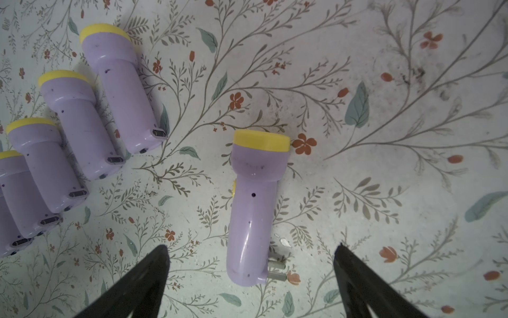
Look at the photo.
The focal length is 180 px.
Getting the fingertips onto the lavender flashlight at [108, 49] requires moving six inches to the left, four inches up and five inches forward.
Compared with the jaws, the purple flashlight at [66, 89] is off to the left.
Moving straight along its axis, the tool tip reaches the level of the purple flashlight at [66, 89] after six inches.
